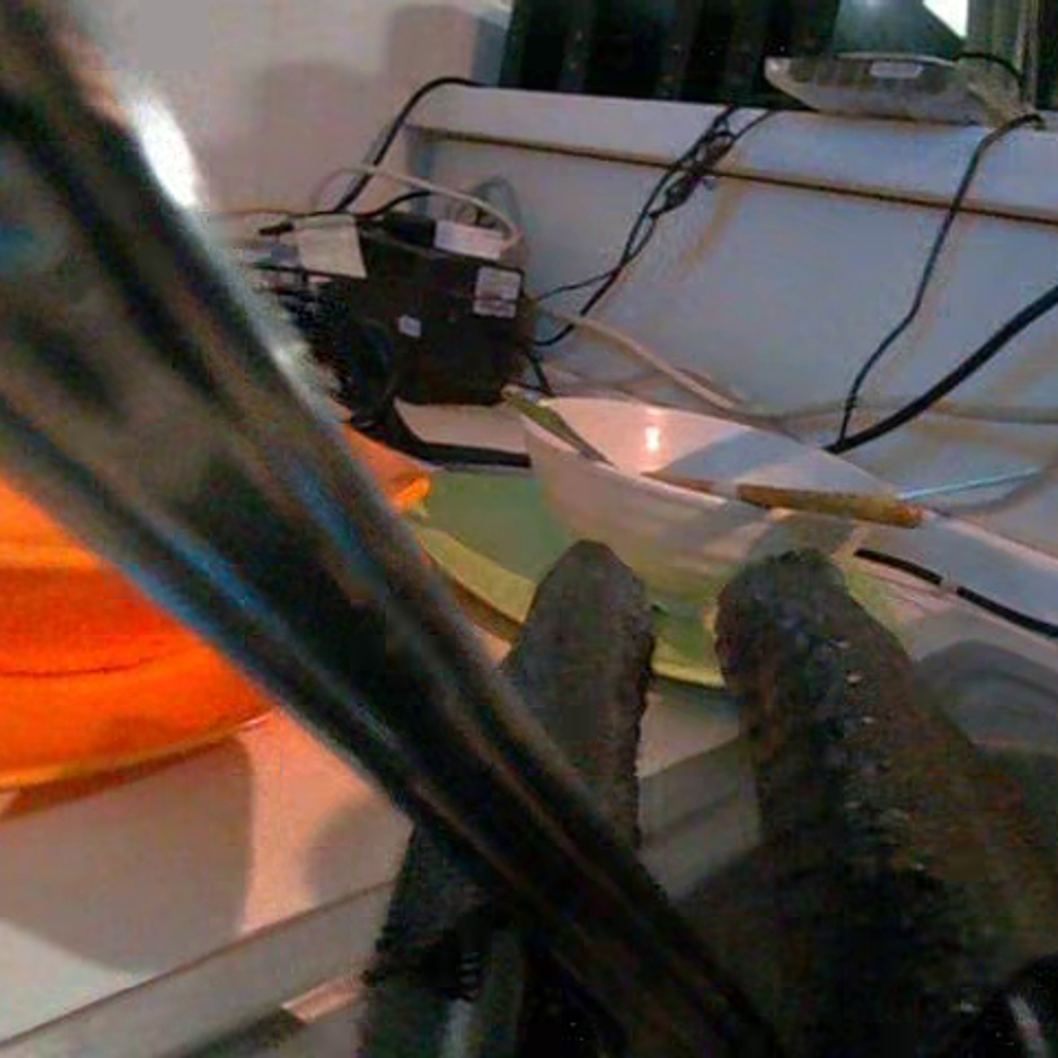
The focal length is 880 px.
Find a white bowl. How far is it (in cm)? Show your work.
Location: (684, 538)
Opposite edges: (534, 469), (840, 545)
Apparent size = √((840 - 534)² + (545 - 469)²) = 315 px
Actual size ≈ 11.8 cm
Distance = focal length × actual size / apparent size = 880 × 11.8 / 315 = 33.0 cm
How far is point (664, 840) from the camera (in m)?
0.23
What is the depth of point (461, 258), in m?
0.61
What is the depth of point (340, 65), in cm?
71.1
